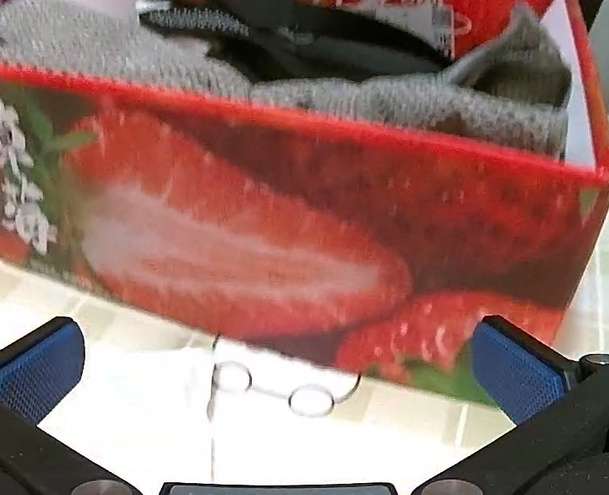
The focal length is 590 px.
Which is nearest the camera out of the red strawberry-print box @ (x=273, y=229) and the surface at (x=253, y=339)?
Looks like the red strawberry-print box @ (x=273, y=229).
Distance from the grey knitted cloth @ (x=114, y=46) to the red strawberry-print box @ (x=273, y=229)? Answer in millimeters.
Best guess: 121 mm.
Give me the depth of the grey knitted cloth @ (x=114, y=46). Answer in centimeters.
The camera is 25.6 cm from the grey knitted cloth @ (x=114, y=46).
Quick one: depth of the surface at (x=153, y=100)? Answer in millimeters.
It's roughly 200 mm from the lens.
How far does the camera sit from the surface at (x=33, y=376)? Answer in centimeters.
Its depth is about 10.5 cm.
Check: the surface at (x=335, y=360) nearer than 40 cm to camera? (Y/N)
Y
